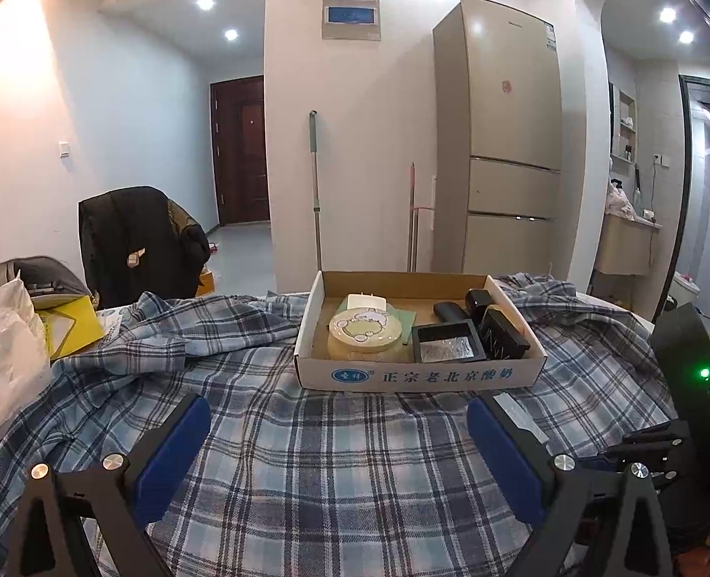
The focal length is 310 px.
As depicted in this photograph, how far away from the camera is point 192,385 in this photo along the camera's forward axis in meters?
0.269

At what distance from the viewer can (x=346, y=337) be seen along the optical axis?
0.902 ft

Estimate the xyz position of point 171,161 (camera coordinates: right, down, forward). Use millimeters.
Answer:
(-1885, -1362, 2633)

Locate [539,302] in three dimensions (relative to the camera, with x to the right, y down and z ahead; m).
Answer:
(0.264, 0.016, 0.386)

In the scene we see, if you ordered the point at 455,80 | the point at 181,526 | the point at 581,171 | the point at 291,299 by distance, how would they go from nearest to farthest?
the point at 181,526, the point at 291,299, the point at 455,80, the point at 581,171

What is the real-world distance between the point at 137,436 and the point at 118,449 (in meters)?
0.026

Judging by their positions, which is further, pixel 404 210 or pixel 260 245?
pixel 260 245

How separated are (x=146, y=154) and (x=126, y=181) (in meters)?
0.435

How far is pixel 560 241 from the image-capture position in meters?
1.565

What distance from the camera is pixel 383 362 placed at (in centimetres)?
25.5

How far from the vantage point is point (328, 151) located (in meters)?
1.569

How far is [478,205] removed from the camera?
1268mm

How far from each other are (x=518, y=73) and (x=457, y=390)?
1451 millimetres

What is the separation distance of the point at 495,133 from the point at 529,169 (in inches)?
9.39

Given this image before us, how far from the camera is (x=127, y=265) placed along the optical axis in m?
1.136

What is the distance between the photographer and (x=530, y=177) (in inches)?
47.69

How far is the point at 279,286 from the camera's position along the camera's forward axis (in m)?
1.848

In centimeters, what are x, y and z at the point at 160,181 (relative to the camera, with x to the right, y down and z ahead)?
(-185.8, -107.3, 244.5)

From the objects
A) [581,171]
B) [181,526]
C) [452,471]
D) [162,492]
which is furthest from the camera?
[581,171]

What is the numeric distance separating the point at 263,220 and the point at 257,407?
429.9cm

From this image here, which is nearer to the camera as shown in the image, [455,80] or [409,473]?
[409,473]

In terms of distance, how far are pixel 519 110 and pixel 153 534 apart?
161.9 cm
